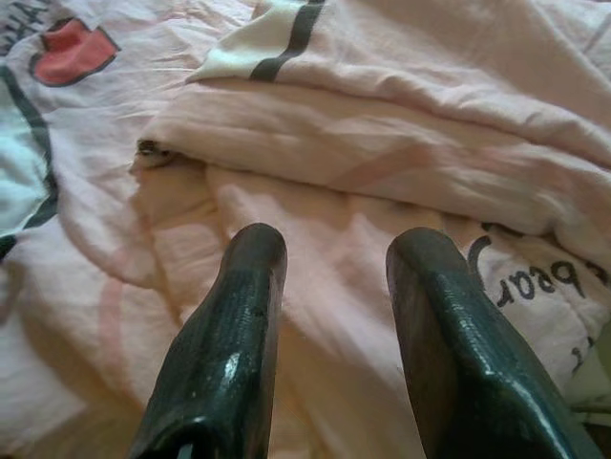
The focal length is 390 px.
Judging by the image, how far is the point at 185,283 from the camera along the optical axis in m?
0.198

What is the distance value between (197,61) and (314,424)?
250mm

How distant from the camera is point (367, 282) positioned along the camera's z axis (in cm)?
17.5

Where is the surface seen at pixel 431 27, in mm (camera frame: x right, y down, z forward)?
(62, -100, 189)

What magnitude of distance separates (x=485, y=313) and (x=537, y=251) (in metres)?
0.136

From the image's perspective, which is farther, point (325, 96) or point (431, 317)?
point (325, 96)

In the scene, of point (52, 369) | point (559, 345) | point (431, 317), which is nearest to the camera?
point (431, 317)

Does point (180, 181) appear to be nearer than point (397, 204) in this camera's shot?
No

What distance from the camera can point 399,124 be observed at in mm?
178

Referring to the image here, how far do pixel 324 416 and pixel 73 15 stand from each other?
34.8 centimetres

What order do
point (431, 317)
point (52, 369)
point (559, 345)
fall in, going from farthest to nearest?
point (52, 369), point (559, 345), point (431, 317)

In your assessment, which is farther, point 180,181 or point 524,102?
point 180,181

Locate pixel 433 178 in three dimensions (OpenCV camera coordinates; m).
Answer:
(0.059, -0.023, 0.177)

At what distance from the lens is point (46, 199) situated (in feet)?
0.766

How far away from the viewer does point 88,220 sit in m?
0.226

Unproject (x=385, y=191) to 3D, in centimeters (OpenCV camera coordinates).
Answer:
(3.8, -1.8, 18.4)

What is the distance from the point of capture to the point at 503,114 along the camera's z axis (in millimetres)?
171

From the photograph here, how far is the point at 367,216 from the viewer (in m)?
0.185

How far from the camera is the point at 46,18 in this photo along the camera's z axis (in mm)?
304

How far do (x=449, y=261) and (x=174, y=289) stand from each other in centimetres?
15.7

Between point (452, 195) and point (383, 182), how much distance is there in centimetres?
3.2

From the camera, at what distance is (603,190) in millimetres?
163

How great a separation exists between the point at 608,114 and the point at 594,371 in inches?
5.12
